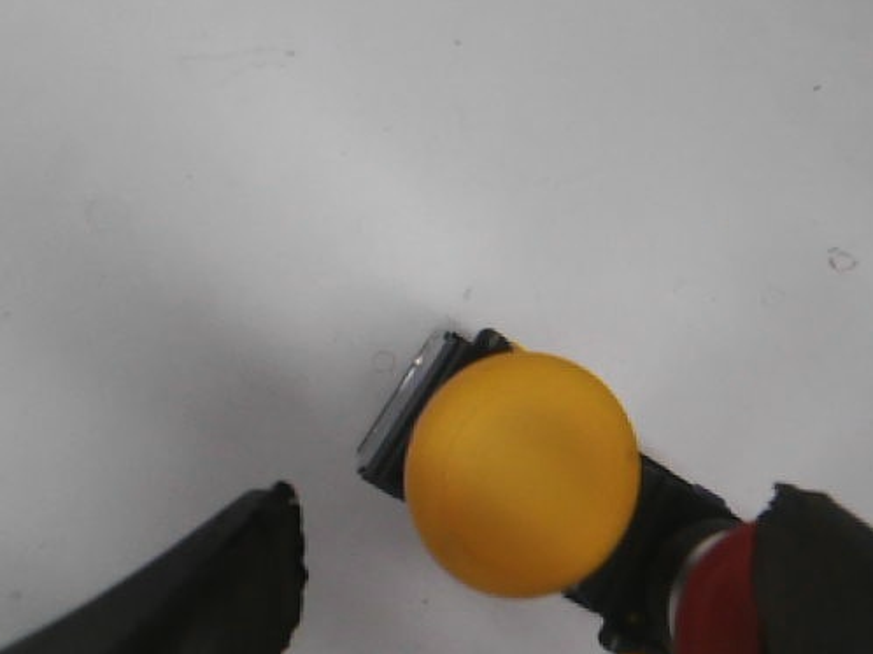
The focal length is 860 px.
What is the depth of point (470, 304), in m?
0.210
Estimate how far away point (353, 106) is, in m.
0.203
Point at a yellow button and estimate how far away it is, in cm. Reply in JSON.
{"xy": [523, 465], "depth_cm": 13.5}
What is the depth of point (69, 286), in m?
0.186
